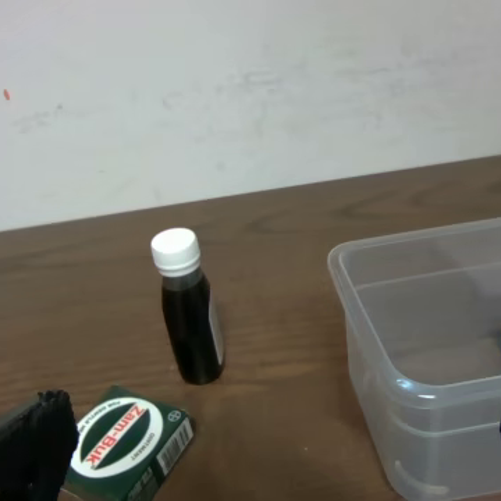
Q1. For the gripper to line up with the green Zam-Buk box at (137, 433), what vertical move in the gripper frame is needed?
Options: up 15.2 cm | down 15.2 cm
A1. down 15.2 cm

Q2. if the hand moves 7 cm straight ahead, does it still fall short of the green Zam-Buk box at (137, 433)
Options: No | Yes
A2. Yes

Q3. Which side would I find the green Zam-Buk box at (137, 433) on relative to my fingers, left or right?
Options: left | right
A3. left

